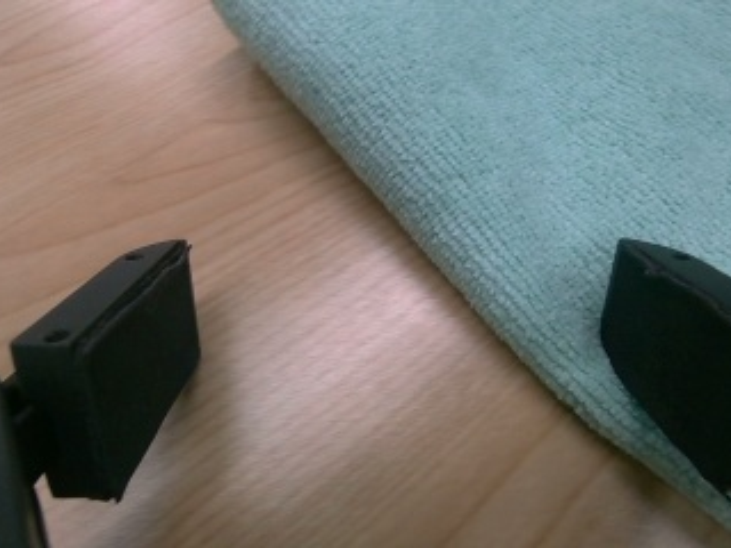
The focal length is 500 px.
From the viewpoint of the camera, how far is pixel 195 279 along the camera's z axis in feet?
0.350

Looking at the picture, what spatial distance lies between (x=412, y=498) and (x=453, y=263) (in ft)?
0.145

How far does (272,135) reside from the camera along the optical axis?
12.2 centimetres

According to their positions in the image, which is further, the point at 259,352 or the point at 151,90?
the point at 151,90

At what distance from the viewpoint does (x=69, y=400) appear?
0.196 ft

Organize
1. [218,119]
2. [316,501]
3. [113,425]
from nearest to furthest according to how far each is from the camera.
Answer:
[113,425], [316,501], [218,119]

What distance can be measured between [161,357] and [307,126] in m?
0.071

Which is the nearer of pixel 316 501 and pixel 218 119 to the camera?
pixel 316 501

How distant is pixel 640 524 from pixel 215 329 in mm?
88

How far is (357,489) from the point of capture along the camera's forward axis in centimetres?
9.0

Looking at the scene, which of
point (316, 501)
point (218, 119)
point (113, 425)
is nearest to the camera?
point (113, 425)

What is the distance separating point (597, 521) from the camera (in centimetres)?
8.8

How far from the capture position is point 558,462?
92 millimetres

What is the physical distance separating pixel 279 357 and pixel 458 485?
4.2cm

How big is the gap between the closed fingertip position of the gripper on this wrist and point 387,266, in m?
0.008

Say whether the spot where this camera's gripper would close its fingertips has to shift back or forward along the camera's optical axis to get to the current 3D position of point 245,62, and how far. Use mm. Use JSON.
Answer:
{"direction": "forward", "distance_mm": 21}

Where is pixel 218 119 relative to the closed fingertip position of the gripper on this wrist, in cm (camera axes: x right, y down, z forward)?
(-4.7, -4.1, 1.3)

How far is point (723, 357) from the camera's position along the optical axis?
65mm

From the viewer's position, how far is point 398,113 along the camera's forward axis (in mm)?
101

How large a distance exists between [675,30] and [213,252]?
13.1cm

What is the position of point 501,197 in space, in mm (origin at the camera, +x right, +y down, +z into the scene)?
(27, -15, 99)

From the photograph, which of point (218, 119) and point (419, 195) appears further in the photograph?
point (218, 119)

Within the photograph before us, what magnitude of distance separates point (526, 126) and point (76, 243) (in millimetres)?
103

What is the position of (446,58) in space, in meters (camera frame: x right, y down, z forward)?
(0.018, -0.048, 0.110)

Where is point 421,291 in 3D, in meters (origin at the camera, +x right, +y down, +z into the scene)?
(0.012, 0.004, 0.106)

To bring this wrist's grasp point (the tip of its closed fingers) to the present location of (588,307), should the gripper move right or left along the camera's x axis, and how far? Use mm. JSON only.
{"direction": "right", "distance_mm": 31}

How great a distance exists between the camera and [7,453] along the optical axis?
5.1 cm
